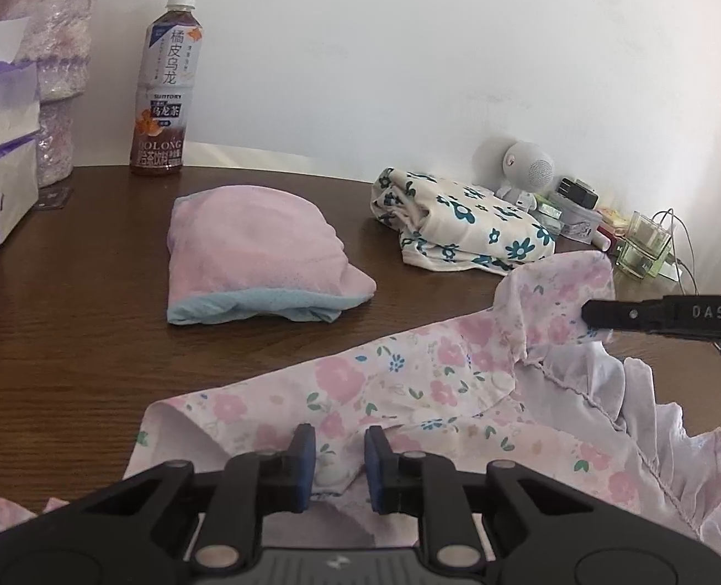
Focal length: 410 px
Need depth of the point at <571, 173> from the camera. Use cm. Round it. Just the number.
70
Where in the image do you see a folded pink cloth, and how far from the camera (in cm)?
<256, 259>, 23 centimeters
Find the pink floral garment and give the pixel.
<395, 381>
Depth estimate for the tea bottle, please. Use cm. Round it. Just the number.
36
